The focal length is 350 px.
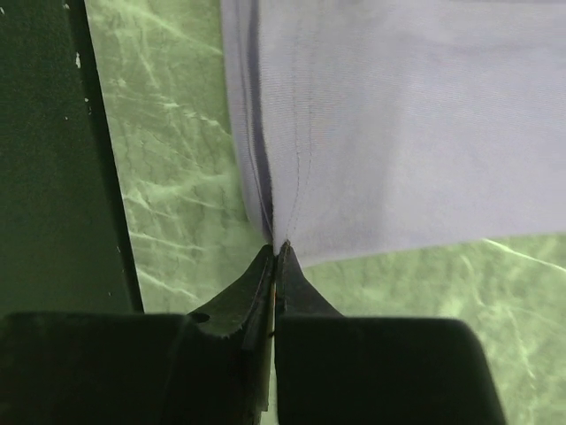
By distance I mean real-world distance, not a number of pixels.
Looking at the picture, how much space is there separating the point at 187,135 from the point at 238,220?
0.04m

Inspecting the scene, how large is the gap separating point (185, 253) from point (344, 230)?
0.08 meters

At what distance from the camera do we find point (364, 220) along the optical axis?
0.17 metres

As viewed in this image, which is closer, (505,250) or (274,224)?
(274,224)

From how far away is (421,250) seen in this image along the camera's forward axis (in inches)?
7.11

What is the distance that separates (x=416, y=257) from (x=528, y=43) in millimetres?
105

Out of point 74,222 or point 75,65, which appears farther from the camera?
point 74,222

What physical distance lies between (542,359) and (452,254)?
13.9 centimetres

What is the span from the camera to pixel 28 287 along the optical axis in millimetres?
156

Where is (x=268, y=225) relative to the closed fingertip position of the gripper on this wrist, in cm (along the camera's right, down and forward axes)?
(-0.5, -1.2, 1.0)

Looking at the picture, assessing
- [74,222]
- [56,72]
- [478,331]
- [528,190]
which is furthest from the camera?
[478,331]

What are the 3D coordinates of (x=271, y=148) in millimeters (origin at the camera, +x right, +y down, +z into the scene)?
(-8, -26, 143)

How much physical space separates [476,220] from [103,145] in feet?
0.57

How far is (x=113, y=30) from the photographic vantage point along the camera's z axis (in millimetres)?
116

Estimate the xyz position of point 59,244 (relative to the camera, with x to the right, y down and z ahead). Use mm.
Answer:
(-99, 15, 149)

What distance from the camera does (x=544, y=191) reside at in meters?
0.17

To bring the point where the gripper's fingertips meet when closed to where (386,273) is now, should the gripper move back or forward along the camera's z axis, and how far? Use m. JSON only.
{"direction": "forward", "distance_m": 0.036}

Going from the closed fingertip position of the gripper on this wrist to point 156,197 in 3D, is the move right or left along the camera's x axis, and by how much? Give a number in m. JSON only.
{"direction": "left", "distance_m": 0.051}

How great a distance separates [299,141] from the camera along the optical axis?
14.4 cm

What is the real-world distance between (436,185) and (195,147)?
0.11 metres

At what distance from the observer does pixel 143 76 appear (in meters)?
0.12

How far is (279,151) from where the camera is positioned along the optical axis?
0.474ft

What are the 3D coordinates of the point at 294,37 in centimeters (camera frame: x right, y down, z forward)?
(0.2, -6.2, 12.4)

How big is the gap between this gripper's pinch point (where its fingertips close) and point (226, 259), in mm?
31

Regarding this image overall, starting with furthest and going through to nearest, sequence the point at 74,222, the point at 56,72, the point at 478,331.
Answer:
the point at 478,331 > the point at 74,222 > the point at 56,72

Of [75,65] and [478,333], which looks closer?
[75,65]

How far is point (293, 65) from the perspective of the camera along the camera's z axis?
0.13m
